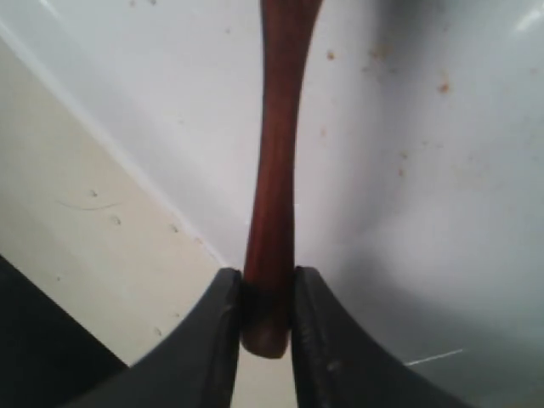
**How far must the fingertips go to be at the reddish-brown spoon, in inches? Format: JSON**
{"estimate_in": 2.9}

